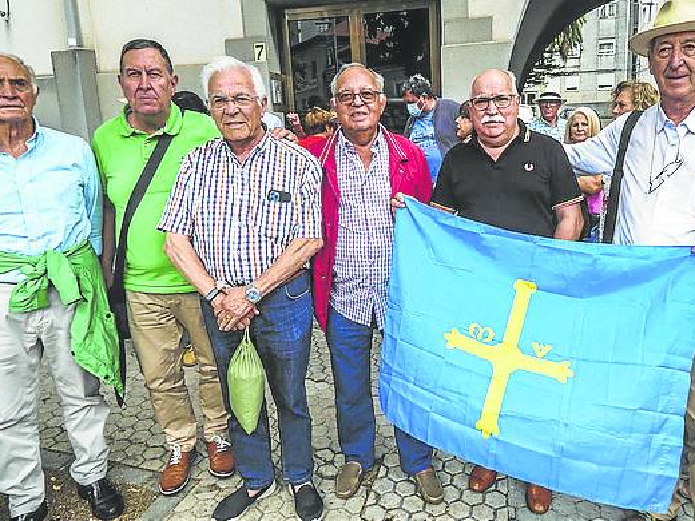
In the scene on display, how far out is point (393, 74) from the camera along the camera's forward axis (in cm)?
731

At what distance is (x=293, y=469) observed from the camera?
9.67 feet

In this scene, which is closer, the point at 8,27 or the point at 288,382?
the point at 288,382

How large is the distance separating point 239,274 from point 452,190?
104 centimetres

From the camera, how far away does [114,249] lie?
121 inches

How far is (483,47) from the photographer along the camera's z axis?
6428 mm

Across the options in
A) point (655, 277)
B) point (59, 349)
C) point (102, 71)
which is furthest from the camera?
point (102, 71)

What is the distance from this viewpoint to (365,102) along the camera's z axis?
272cm

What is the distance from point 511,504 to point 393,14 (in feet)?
18.3

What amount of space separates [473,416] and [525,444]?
0.23m

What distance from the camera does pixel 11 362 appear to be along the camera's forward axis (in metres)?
2.70

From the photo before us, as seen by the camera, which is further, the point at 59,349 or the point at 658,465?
the point at 59,349

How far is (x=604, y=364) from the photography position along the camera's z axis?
7.84 ft

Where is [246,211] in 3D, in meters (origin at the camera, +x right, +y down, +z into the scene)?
(-0.42, -0.20, 2.58)

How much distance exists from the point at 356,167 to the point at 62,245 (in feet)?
4.43

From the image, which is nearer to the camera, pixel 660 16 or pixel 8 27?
pixel 660 16

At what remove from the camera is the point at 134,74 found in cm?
284

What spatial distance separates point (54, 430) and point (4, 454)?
1134 millimetres

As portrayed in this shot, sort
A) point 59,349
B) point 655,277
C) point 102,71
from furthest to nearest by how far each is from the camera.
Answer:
point 102,71
point 59,349
point 655,277

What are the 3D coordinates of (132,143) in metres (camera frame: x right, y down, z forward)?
(-1.02, -0.56, 2.94)

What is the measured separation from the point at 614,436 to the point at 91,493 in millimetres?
2392

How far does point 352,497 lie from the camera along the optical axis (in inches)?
120

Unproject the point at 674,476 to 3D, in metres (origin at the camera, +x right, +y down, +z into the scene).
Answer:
(1.22, 0.80, 2.32)
